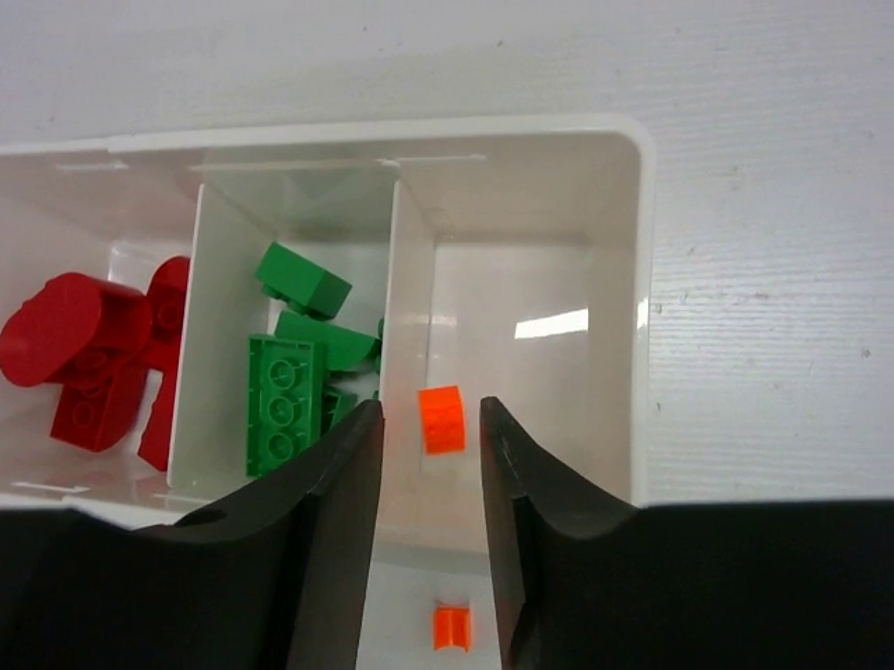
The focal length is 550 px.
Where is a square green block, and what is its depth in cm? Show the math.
Position in the image: (287, 370)
Edges: (249, 405), (321, 407)
Size in pixels = √((321 - 249)² + (407 - 405)²) = 72 px
Actual size ≈ 3.2 cm
Distance = focal length × actual size / size in pixels = 550 × 3.2 / 72 = 24.4 cm
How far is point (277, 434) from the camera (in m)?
0.237
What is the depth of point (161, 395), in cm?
25.7
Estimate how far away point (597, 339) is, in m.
0.238
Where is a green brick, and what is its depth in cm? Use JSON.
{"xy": [349, 348], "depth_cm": 23.7}
